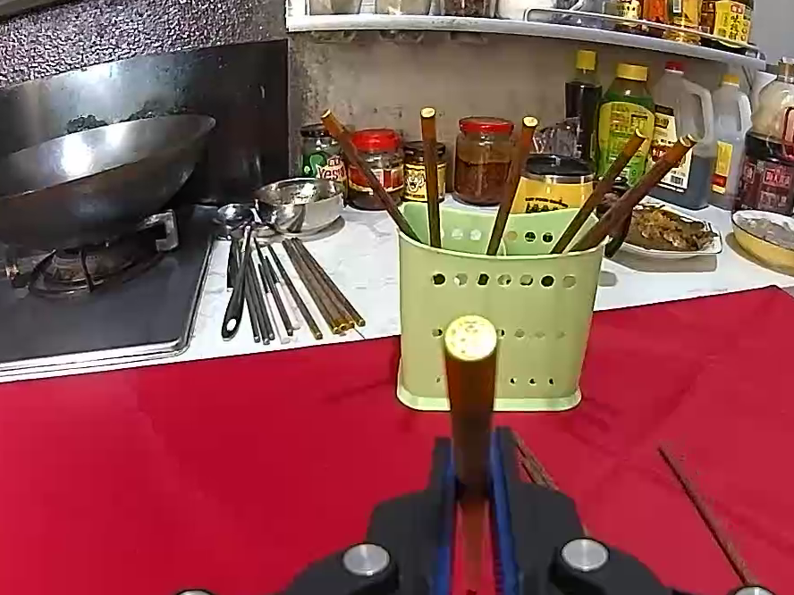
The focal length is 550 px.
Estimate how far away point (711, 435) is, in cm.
38.9
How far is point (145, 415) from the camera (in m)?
0.368
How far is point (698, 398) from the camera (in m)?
0.430
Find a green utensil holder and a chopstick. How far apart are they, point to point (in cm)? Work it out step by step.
Green utensil holder: pixel (538, 296), depth ≈ 36.4 cm
Chopstick: pixel (563, 239), depth ≈ 36.4 cm
Offset across the image ≈ 4.2 cm
Depth offset = 36.4 − 36.4 = 0.0 cm
Distance = √(offset across the image² + depth offset²) = √(4.2² + 0.0²) = 4.2 cm
